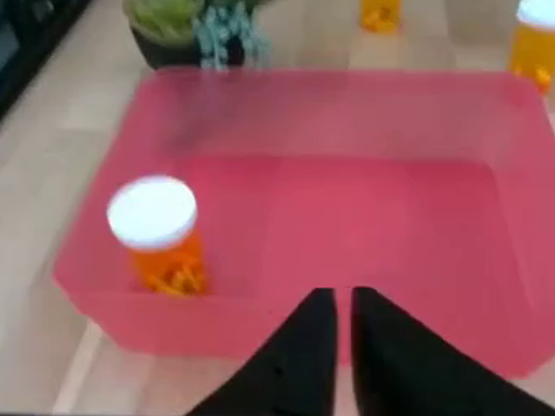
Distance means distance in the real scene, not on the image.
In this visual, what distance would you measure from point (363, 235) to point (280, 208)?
5.9cm

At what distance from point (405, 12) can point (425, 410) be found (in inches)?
21.13

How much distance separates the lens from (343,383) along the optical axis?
0.27 m

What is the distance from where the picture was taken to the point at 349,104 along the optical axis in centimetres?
37.0

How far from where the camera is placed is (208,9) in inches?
16.04

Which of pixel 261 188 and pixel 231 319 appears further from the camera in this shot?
pixel 261 188

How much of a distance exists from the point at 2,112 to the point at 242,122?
0.21 m

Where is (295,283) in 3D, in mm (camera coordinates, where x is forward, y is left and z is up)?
(317, -11, -45)

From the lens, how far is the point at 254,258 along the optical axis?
0.33 meters

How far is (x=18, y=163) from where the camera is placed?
1.327 feet

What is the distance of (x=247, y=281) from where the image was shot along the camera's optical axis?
319 mm

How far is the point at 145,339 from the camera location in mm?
276

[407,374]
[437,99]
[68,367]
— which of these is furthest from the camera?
[437,99]

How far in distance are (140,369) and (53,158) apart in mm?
200

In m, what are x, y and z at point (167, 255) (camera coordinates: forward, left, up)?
(0.270, 0.056, -0.024)

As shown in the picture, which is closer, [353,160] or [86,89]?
[353,160]

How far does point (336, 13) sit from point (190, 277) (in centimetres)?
36.1

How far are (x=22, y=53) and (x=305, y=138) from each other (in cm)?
28.5

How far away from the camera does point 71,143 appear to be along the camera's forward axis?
0.42 meters

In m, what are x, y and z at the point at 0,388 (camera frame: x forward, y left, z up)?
(0.278, 0.147, -0.096)

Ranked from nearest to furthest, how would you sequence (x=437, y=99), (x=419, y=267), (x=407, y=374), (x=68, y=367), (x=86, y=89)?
(x=407, y=374)
(x=68, y=367)
(x=419, y=267)
(x=437, y=99)
(x=86, y=89)

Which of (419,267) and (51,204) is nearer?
(419,267)

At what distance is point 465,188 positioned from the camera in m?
0.37
